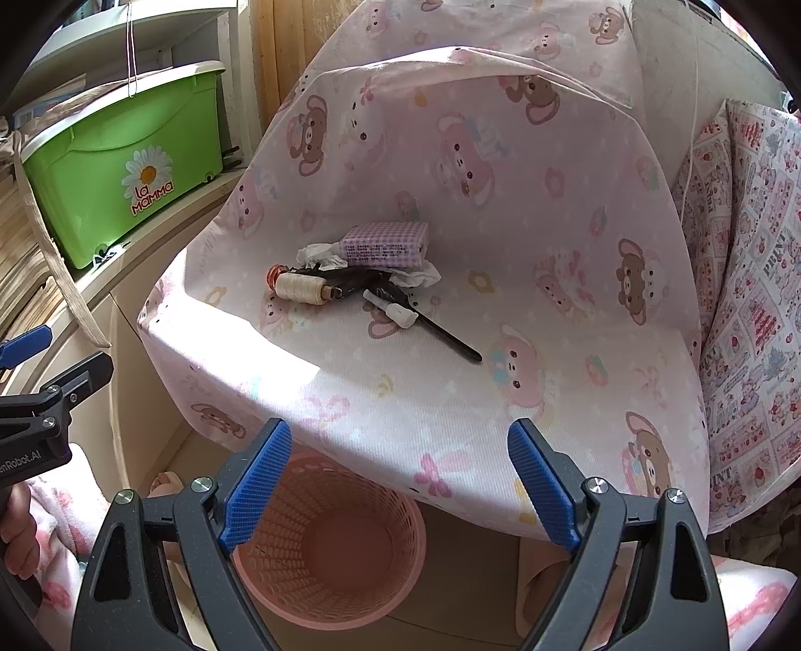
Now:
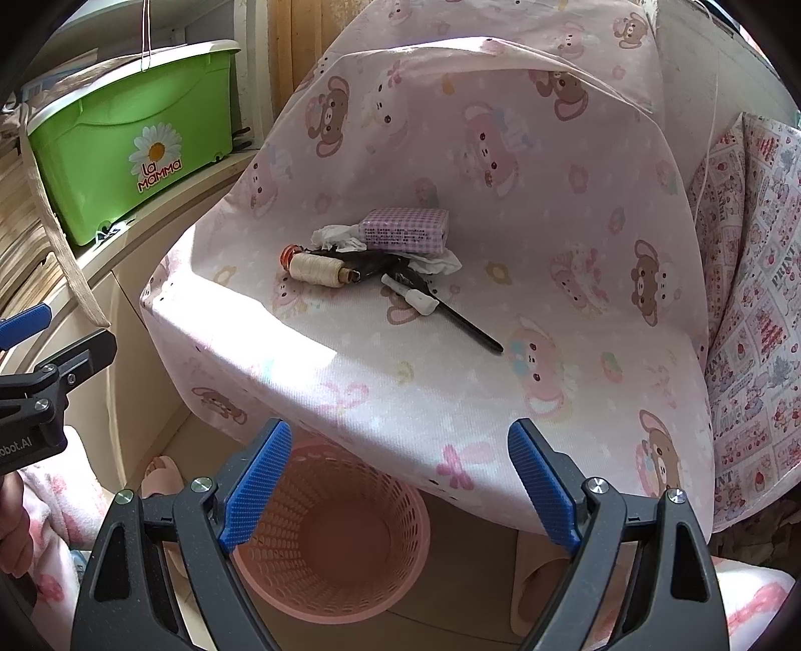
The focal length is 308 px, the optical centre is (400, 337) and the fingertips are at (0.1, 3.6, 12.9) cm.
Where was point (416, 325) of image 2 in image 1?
[396, 338]
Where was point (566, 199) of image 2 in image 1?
[545, 203]
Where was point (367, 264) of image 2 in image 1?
[349, 281]
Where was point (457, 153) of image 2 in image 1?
[434, 165]
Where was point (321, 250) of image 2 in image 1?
[305, 268]
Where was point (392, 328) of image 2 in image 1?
[373, 342]
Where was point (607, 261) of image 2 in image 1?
[591, 264]
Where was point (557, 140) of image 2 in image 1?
[531, 145]
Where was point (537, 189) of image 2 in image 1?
[514, 196]
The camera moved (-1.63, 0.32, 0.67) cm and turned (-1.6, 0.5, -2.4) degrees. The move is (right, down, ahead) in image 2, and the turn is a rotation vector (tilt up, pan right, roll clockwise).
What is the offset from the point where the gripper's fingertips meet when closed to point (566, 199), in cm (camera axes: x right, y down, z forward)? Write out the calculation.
Same point in image 1: (545, 203)
Lens distortion: too large to triangulate
Depth ~ 22.7 cm
Right of the camera ~ 15.0 cm
Down from the camera ~ -12.5 cm
From the fingertips = (right, down, depth) - fingertips = (15.0, -12.5, 22.7) - (0.1, 3.6, 12.9) = (14.9, -16.1, 9.8) cm
Would closing now pinch that exact spot? no
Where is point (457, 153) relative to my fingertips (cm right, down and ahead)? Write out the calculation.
Same point in image 1: (434, 165)
Lens distortion: too large to triangulate
Depth ~ 24.5 cm
Right of the camera ~ 5.3 cm
Down from the camera ~ -17.0 cm
From the fingertips = (right, down, depth) - fingertips = (5.3, -17.0, 24.5) - (0.1, 3.6, 12.9) = (5.2, -20.6, 11.6) cm
Would closing now pinch that exact spot? no
